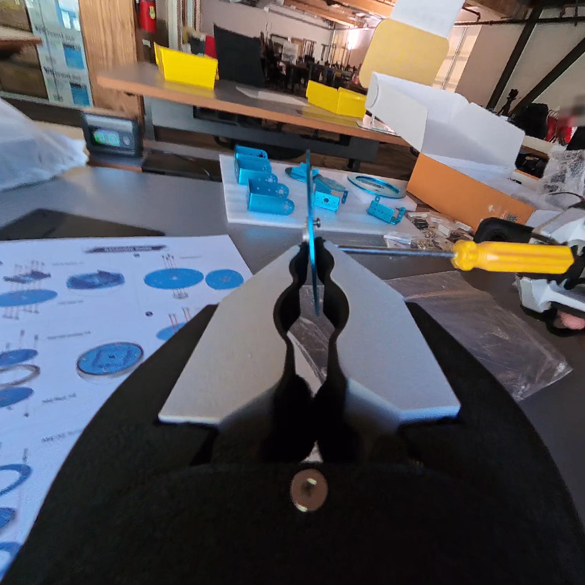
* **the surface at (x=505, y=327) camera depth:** 332 millimeters
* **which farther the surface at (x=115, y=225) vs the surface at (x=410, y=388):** the surface at (x=115, y=225)
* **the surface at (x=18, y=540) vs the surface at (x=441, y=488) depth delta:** 96 millimeters
